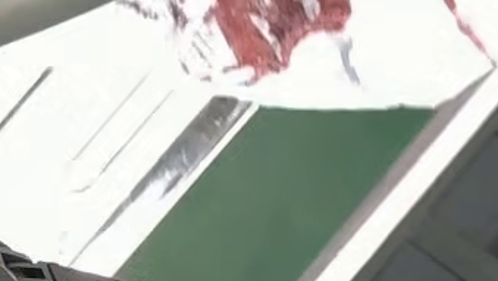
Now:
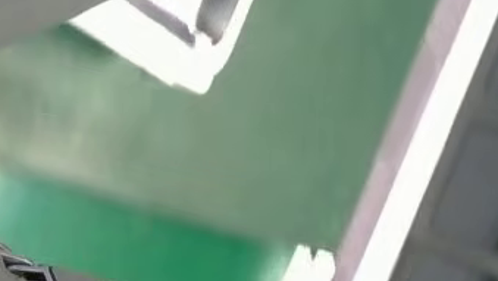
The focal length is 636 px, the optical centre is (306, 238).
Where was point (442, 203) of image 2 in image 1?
out of view
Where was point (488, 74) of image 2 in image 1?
[437, 200]
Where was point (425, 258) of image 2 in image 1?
out of view
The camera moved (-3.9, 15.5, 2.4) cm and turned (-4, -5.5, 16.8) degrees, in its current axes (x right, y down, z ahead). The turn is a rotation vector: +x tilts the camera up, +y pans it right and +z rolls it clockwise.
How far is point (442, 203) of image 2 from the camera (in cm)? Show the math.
In image 1: out of view, so can't triangulate
Estimated depth ≈ 298.1 cm
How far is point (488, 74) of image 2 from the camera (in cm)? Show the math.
In image 1: (437, 200)
Lens distortion: small
Without the rotation = (437, 200) rotated by (4, 5.5, -16.8) degrees = (479, 108)
Shift in y = 108 - 74 = 34 px
Pixels from centre = 108 - 238 = -130 px
Depth = (focal length * move down - pixels from centre * move ahead) / shift = (636 * 15.5 - (-130) * 2.4) / 34 = (9858 - (-312)) / 34 = 10170 / 34 = 299.1 cm
